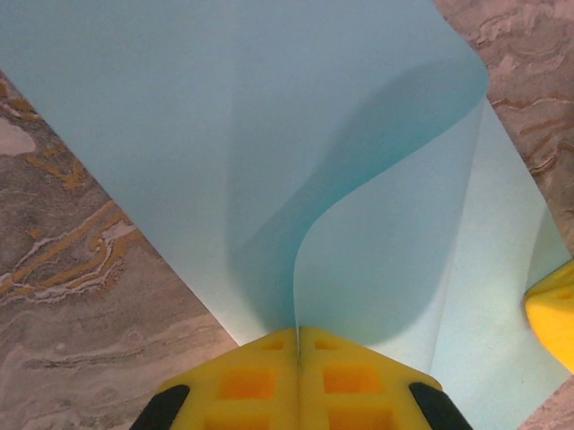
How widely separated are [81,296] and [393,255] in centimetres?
8.2

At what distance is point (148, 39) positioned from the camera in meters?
0.082

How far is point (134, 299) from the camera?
0.289ft

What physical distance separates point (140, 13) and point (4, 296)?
0.074m

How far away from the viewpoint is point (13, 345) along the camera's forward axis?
8.3 cm

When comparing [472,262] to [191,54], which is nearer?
[191,54]

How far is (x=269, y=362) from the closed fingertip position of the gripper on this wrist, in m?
0.022

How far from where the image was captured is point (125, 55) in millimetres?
81

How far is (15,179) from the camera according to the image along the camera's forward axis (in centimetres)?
8.0

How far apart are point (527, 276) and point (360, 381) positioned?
0.249ft

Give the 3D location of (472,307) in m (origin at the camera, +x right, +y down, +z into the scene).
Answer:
(0.057, 0.029, 0.109)

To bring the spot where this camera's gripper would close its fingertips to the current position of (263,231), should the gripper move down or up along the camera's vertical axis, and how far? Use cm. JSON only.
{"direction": "up", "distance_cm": 3.1}

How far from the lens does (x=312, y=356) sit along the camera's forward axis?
7.4 centimetres

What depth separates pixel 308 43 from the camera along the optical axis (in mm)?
89

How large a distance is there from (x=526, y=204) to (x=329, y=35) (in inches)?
3.11

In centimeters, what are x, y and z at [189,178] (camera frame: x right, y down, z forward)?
(-2.5, -0.9, 8.7)

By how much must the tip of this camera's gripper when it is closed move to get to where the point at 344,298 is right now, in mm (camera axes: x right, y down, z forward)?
(14, -12, 5)

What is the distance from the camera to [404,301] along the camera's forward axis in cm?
10.2

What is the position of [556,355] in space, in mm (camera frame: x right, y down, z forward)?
(80, 42, 105)

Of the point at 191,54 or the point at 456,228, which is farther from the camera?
the point at 456,228

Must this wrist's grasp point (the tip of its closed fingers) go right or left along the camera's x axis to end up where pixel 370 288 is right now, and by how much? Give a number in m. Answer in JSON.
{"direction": "right", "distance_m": 0.021}

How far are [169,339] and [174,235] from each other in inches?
1.08

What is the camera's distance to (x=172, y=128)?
0.279ft
